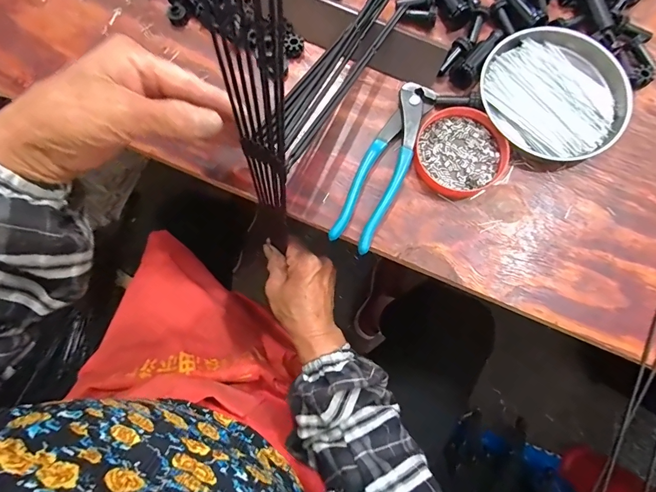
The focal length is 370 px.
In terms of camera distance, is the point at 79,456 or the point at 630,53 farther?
the point at 630,53

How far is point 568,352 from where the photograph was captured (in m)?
1.053

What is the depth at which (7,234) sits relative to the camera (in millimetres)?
233

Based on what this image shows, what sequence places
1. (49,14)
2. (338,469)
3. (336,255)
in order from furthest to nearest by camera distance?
1. (336,255)
2. (49,14)
3. (338,469)

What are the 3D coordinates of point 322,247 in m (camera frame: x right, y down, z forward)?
(-0.016, 0.004, 1.098)

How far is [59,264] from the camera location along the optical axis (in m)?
0.266

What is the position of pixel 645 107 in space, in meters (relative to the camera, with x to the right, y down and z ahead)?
(0.305, -0.133, 0.359)

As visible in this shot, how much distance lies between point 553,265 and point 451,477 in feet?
2.483

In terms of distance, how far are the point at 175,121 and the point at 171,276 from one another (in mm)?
335

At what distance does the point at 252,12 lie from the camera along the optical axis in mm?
373

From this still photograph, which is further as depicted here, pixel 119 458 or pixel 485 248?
pixel 485 248

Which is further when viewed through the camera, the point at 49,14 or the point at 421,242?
the point at 49,14

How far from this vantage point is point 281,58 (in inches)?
14.41

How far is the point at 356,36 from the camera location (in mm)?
329

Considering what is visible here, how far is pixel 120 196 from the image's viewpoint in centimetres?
114.7

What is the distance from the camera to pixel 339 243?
1.100 metres

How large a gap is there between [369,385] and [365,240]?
13.5 cm

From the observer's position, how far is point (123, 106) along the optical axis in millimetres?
223

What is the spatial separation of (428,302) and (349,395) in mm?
526

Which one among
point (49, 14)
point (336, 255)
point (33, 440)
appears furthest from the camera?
point (336, 255)

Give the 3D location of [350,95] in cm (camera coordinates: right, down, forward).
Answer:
(2.2, -14.5, 36.1)

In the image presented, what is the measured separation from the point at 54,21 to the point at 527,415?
4.287 ft

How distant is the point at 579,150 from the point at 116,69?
1.232ft
